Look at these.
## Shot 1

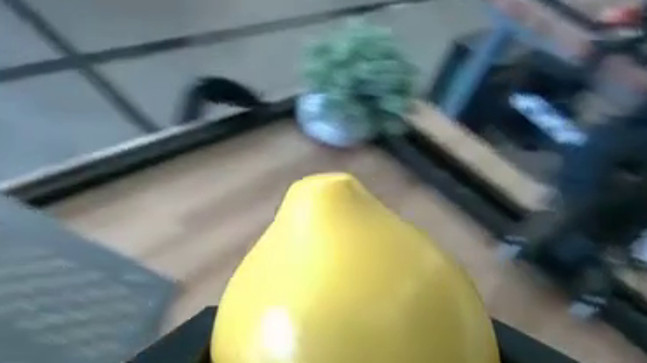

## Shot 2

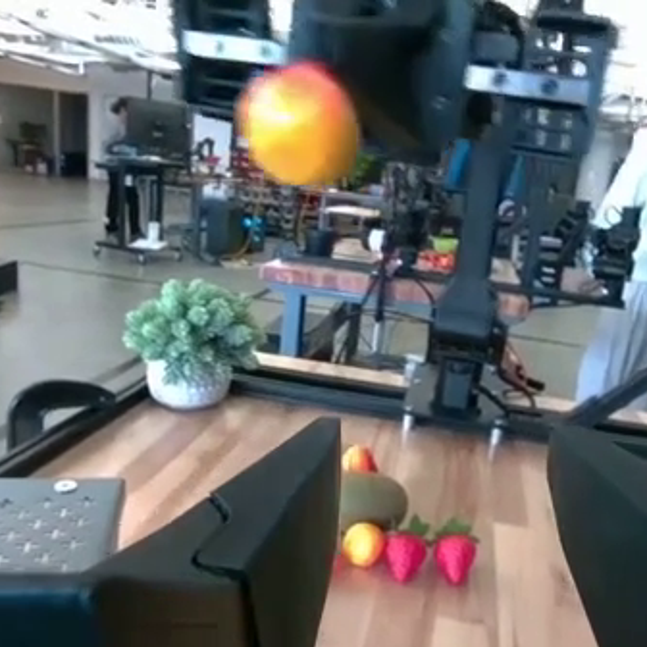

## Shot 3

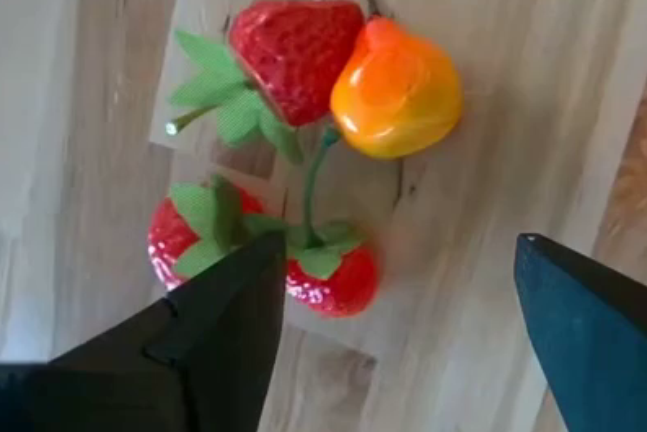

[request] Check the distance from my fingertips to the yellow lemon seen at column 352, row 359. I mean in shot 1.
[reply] 4.1 centimetres.
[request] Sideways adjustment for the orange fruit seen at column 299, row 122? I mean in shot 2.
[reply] 3.6 centimetres to the left or so.
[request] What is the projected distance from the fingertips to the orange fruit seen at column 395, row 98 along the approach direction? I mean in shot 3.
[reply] Something like 1.5 centimetres.
